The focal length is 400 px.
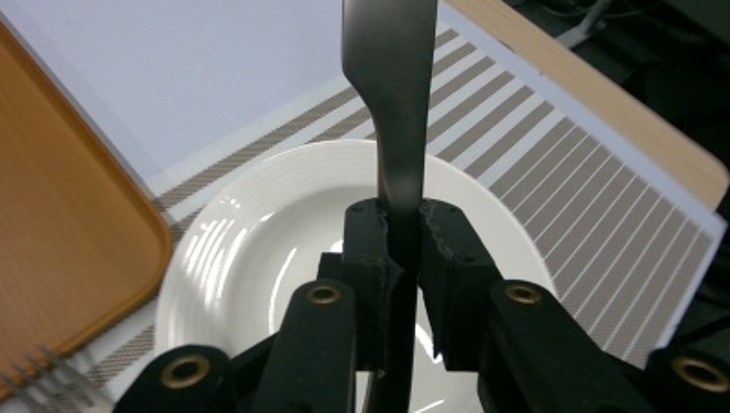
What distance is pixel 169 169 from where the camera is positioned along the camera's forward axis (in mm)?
260

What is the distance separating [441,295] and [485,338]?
0.037ft

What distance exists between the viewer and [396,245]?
100 millimetres

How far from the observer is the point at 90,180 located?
24.4 centimetres

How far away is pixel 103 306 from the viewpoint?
212 mm

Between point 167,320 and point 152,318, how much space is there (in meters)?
0.039

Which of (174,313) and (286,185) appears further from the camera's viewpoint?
(286,185)

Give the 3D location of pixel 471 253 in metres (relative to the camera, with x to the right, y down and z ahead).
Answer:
(0.021, 0.009, 0.078)

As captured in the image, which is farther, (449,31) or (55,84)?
(449,31)

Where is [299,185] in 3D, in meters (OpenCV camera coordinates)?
(-0.039, -0.012, 0.236)

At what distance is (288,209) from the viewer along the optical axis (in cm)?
23.2

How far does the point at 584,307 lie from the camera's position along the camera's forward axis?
26.2 cm

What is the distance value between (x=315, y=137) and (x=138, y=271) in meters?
0.143

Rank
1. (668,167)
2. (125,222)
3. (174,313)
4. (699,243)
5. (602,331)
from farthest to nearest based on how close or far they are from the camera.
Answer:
1. (668,167)
2. (699,243)
3. (602,331)
4. (125,222)
5. (174,313)

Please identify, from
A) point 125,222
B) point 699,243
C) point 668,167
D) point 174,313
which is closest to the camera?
point 174,313

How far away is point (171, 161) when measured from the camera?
0.864 ft

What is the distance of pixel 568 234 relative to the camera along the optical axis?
28.6cm

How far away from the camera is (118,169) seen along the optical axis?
0.789ft

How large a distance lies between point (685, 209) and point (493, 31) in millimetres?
241

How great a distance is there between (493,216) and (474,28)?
232 millimetres

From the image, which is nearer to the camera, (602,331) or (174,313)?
(174,313)

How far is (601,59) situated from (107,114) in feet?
5.283

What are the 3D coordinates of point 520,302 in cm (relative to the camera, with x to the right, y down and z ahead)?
(2.7, 1.7, 6.9)
